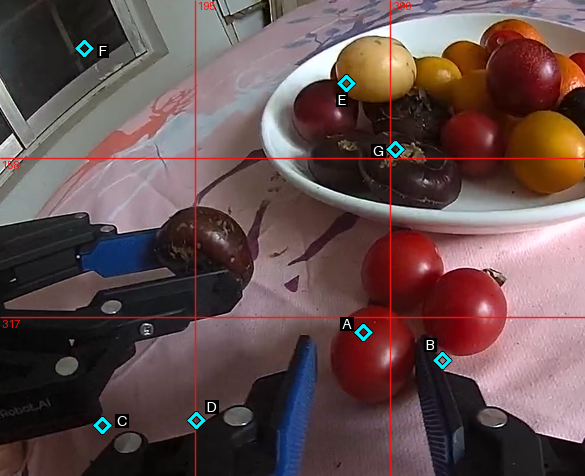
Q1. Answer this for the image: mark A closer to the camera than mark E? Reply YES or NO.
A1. YES.

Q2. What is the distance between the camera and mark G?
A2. About 15.0 cm.

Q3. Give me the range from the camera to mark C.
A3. About 15.1 cm.

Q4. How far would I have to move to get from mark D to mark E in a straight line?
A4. About 17.7 cm.

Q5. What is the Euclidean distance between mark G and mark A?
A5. About 8.0 cm.

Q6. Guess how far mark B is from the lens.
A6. About 11.9 cm.

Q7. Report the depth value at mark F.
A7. About 113.3 cm.

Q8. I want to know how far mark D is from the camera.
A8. About 13.9 cm.

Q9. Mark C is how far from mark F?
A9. About 145.6 cm.

